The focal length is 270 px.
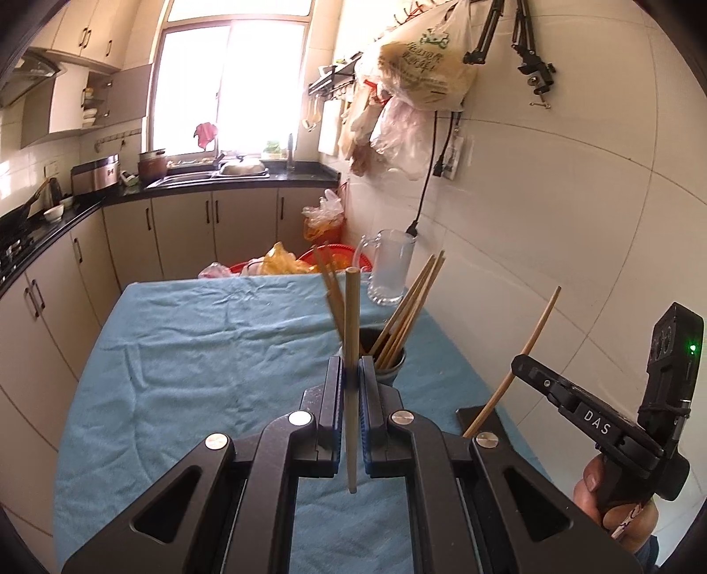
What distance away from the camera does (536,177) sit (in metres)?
0.394

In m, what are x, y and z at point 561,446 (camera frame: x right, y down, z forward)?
(0.409, 0.296, 0.344)

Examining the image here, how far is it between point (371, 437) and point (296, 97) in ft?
6.750

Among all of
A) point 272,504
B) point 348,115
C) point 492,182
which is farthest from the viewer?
point 348,115

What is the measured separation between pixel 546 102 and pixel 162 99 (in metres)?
2.228

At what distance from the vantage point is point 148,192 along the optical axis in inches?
43.07

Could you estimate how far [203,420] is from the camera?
0.978 feet

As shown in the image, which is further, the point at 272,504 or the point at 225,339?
the point at 225,339

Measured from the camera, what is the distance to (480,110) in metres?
0.477

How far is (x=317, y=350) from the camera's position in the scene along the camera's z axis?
1.485ft

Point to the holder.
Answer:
(389, 364)

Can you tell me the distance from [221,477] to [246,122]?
2.109 m

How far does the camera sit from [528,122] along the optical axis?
0.370 m

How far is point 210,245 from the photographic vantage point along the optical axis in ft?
4.578

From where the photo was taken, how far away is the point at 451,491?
0.045 meters

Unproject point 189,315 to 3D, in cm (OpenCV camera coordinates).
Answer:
(-31.8, 4.2, 46.5)

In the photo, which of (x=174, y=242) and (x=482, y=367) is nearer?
(x=482, y=367)

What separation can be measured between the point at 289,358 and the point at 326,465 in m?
0.381
